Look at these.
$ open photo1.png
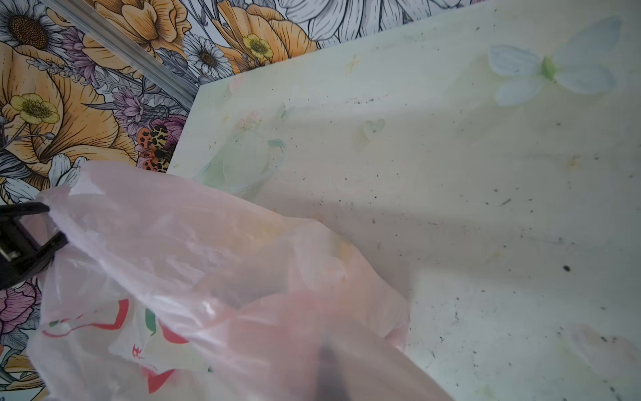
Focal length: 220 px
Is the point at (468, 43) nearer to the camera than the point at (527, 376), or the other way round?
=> point at (527, 376)
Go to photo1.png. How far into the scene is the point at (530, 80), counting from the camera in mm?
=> 245
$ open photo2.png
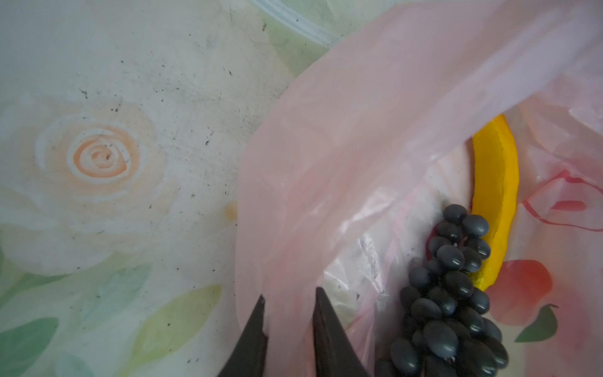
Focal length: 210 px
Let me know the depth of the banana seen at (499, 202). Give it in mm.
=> 197
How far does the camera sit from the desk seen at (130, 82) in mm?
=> 140
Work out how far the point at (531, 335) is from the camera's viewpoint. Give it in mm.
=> 157
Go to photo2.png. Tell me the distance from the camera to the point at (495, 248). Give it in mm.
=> 186
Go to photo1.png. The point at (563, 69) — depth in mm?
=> 233
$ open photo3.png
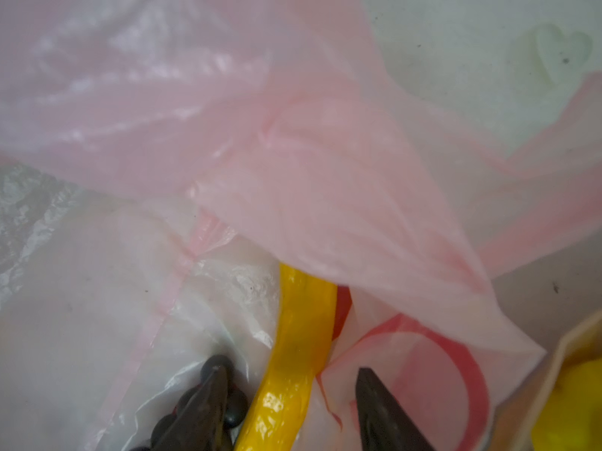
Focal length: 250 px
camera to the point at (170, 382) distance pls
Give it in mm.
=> 141
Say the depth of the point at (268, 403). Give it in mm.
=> 108
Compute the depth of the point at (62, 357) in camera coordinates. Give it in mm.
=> 141
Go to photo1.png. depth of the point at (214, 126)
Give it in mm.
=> 569
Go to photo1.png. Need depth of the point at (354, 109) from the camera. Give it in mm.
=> 358
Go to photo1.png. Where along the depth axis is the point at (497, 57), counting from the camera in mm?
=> 268
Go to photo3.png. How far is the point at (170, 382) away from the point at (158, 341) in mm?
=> 23
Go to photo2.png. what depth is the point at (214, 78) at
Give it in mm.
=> 158
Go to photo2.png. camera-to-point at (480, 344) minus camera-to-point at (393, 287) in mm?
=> -47
